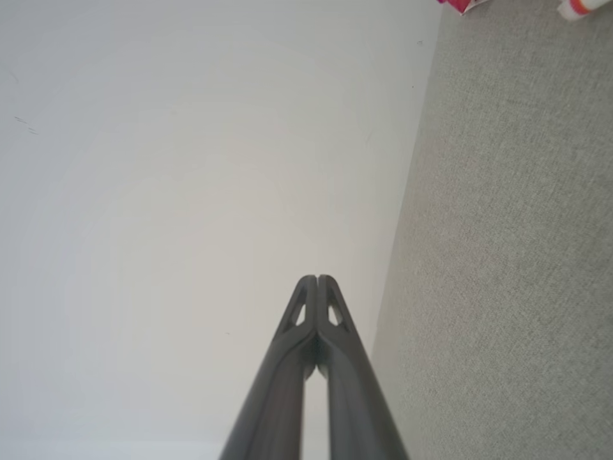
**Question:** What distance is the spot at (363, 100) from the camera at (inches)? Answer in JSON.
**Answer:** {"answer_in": 21.2}

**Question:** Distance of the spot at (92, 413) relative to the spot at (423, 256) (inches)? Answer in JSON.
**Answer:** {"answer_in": 38.8}

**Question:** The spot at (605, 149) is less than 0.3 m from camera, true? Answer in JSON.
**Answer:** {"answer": true}

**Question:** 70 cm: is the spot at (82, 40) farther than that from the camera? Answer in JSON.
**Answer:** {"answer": false}

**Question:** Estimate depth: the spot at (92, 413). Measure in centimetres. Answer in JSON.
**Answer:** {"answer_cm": 83.6}

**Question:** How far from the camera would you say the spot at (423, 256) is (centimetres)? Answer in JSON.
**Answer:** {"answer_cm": 30.3}

